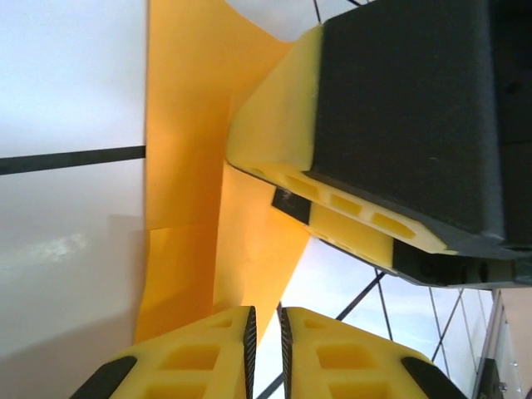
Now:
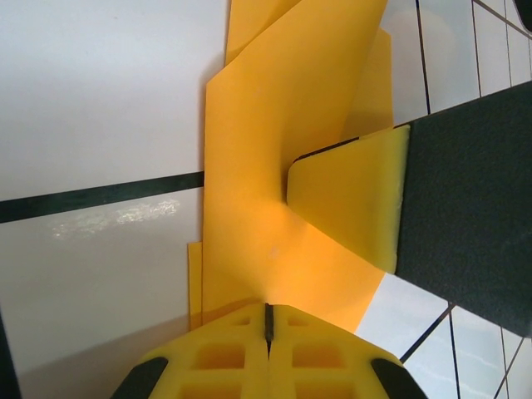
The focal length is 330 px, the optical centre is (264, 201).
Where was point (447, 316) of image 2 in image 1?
[376, 285]
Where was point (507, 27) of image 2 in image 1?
hidden
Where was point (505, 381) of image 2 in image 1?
[441, 346]
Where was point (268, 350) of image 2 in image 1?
on the gripper
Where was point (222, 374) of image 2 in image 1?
on the gripper
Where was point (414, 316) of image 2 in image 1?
[343, 283]
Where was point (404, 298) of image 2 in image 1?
[331, 266]
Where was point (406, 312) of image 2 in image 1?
[335, 279]
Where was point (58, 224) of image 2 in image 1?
out of view
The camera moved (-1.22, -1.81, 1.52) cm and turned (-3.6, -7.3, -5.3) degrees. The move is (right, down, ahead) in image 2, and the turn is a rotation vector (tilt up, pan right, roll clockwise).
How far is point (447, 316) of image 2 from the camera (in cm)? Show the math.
Match in image 1: (376, 285)
Lens distortion: small
Corrected for the turn = (376, 285) rotated by (3.6, 7.3, 5.3) degrees = (415, 279)
Shift in y = 279 − 316 = -37 px
Pixels from centre = 279 − 201 = 78 px
Depth = (focal length × move down − pixels from centre × move ahead) / shift = (330 × (-1.81) − 78 × 1.52) / (-37) = (-597.3 − 118.56) / (-37) = -715.86 / (-37) = 19.3 cm
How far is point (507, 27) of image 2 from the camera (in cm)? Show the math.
Match in image 1: hidden, so can't triangulate
Depth by eye ≈ 30.8 cm
